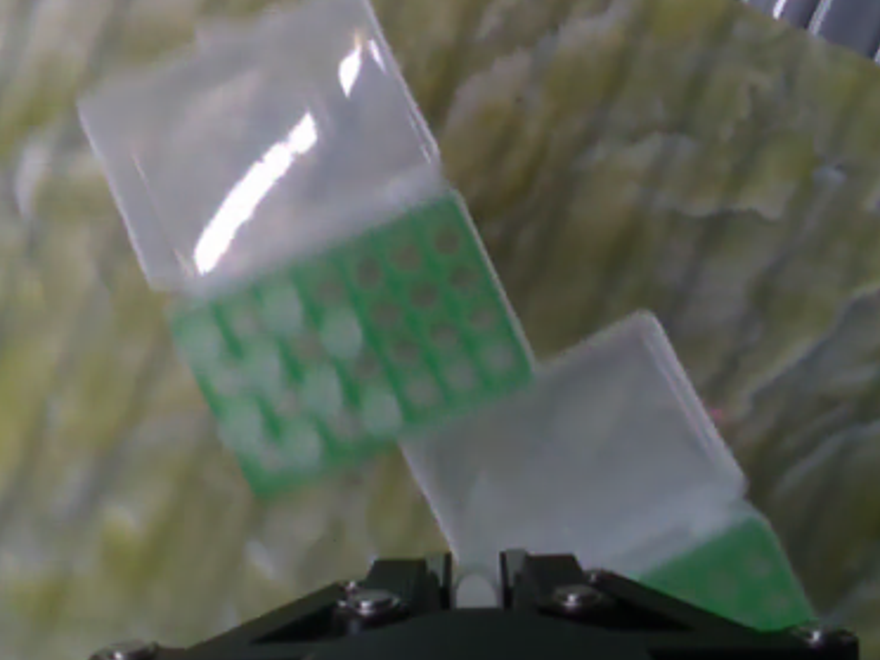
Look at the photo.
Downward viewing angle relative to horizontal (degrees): 78°
